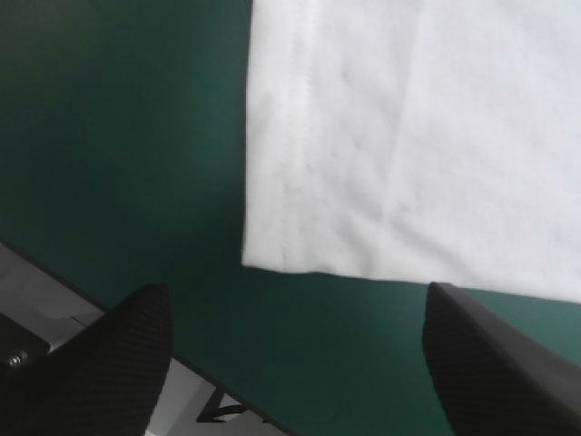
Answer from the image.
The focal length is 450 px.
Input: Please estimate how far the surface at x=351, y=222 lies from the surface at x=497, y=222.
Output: 50mm.
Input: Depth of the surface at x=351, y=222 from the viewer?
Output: 159mm.
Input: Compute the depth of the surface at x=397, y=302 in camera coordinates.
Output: 166mm.
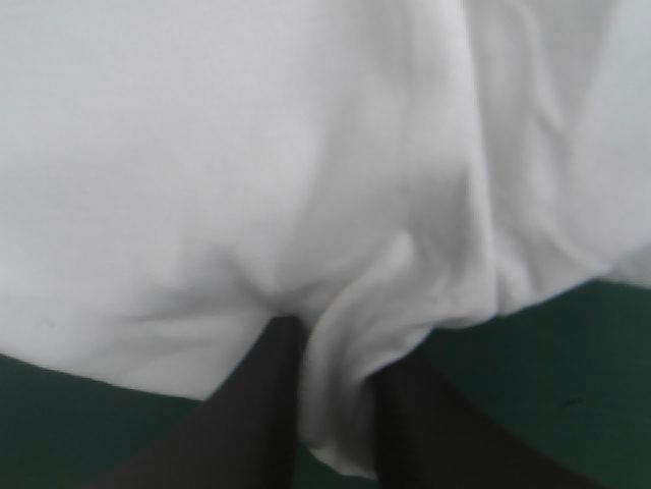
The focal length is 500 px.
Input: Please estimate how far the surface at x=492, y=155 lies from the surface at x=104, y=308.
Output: 96mm.
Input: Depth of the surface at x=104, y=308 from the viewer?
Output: 123mm.
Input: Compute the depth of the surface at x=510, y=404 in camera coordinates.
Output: 118mm.
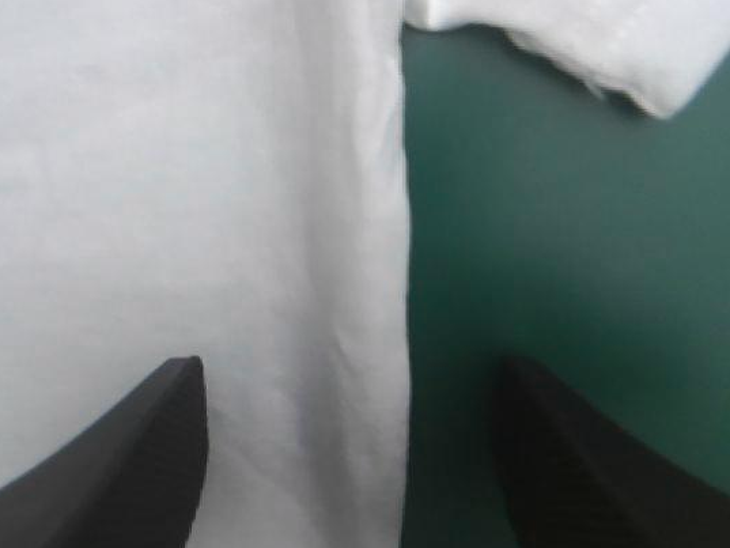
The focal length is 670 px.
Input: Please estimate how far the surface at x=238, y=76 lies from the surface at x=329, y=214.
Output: 29mm.
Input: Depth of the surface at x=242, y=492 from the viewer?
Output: 131mm.
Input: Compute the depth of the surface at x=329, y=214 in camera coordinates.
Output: 118mm.
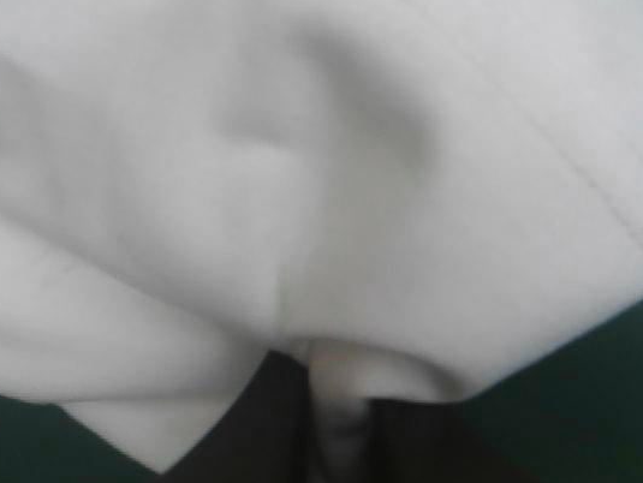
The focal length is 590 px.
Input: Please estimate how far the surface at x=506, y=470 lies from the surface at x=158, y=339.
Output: 74mm.
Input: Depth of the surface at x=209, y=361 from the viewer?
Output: 121mm.
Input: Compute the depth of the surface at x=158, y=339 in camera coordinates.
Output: 121mm.
